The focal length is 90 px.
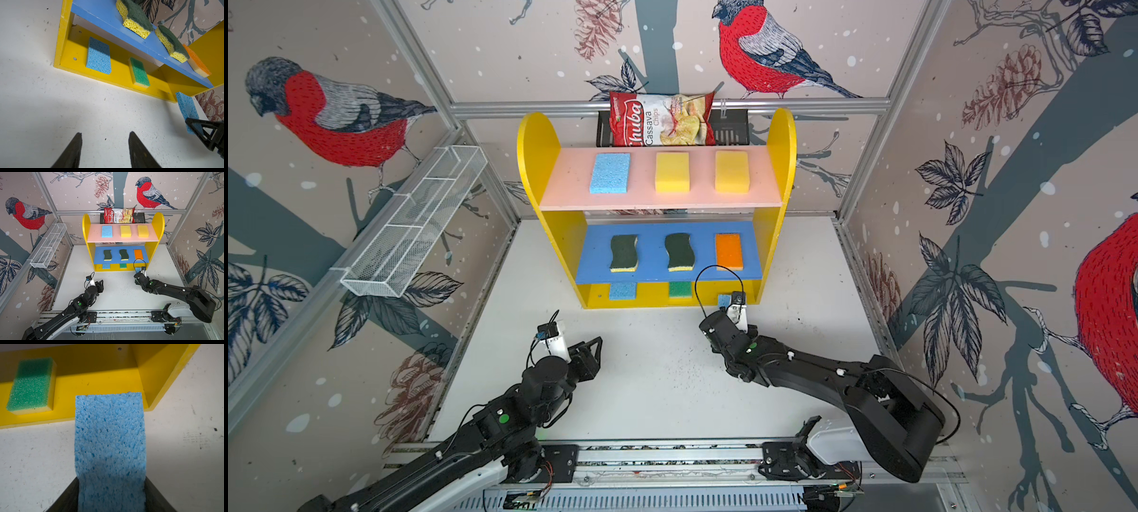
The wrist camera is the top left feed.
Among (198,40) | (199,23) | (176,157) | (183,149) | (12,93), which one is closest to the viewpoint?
(12,93)

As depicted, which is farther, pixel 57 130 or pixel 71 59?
pixel 71 59

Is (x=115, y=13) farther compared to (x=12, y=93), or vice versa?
(x=115, y=13)

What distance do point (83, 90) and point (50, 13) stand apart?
284 millimetres

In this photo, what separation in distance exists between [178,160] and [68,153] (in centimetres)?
36.0

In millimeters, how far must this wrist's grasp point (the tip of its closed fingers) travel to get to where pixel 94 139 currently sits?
118

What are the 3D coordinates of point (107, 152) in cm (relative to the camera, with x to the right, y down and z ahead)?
(-1.0, 13.1, 19.6)

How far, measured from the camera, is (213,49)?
0.377 metres

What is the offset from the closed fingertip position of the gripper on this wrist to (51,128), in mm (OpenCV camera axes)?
(-100, 25, 67)

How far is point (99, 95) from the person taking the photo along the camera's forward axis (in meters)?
0.251

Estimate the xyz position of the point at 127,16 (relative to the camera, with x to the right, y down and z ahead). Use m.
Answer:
(0.028, -0.116, 0.174)

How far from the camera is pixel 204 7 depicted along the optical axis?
1.768 ft

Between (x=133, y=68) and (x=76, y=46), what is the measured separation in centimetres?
20.8

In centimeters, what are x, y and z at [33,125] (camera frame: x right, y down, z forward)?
(-13.2, 6.5, 15.0)

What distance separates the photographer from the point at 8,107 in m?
0.142

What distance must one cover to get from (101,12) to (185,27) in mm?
689

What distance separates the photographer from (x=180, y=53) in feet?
0.821

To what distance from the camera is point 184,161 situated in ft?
1.007

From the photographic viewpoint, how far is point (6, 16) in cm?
21.1

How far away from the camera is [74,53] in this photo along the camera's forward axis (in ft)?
0.847

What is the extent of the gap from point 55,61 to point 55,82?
0.044 metres

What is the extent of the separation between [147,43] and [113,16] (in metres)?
0.088

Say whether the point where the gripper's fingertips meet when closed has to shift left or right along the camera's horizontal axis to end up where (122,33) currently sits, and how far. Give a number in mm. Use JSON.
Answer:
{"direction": "right", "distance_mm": 27}

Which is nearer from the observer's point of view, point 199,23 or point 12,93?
point 12,93

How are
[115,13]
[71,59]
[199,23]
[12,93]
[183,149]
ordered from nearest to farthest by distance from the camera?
1. [12,93]
2. [115,13]
3. [71,59]
4. [183,149]
5. [199,23]

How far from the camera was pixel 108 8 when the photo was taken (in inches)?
7.48

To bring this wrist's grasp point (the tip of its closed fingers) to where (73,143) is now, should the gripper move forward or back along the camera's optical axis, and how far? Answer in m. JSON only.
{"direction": "back", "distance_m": 0.019}
